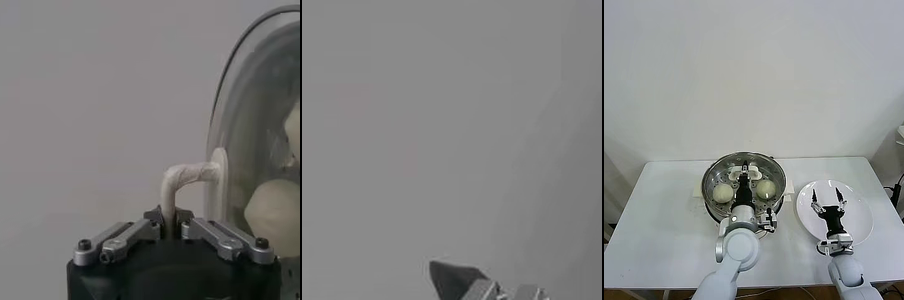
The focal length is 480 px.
In the actual world, point (397,24) is how far from point (390,154)?
A: 13.8 cm
B: 20.0 cm
Answer: A
How far off is point (583,103) from whoever took this picture?
A: 123.8 cm
B: 260.9 cm
C: 58.8 cm
Answer: C
Estimate how far from the lens point (397,24) is.
A: 51.7 cm
B: 76.8 cm
Answer: A
what depth is point (432,87) at
A: 53.1 cm
B: 87.4 cm
Answer: A
